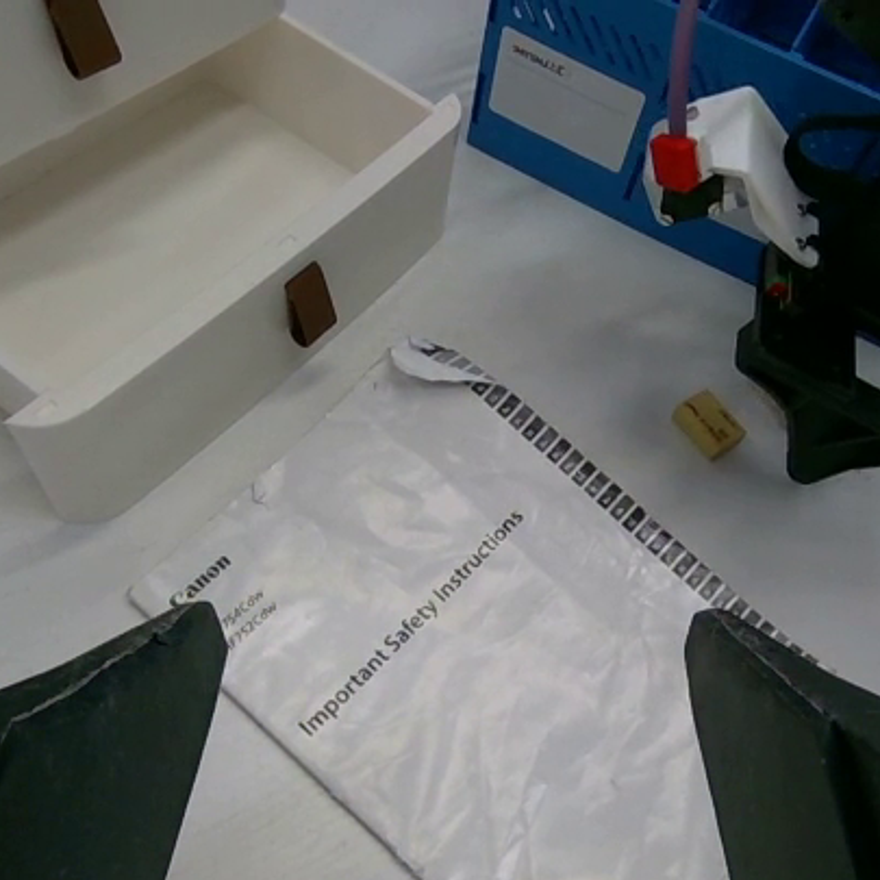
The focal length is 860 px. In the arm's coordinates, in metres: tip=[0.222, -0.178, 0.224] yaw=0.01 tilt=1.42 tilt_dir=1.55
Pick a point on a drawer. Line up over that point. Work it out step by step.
Drawer: at (98, 281)
Spot straight below the gripper: (373, 847)
Gap right in the image ~ -0.157 m
Gap up in the image ~ 0.263 m
Image right, in the arm's axes = (cos(yaw), sin(yaw)) = (cos(0.01), sin(0.01)) = (1.000, 0.010)
Image up, in the arm's axes = (-sin(yaw), cos(yaw)) = (-0.010, 1.000)
Move = gap right * image right + gap up * image up = -0.157 * (1.000, 0.010) + 0.263 * (-0.010, 1.000) = (-0.160, 0.261) m
Target = tip + move = (0.222, -0.178) + (-0.160, 0.261) = (0.062, 0.083) m
Distance to move = sqrt((-0.160)**2 + 0.261**2) = 0.306 m
Lined up before moving (within 0.02 m)? 0.306 >= 0.02, so no
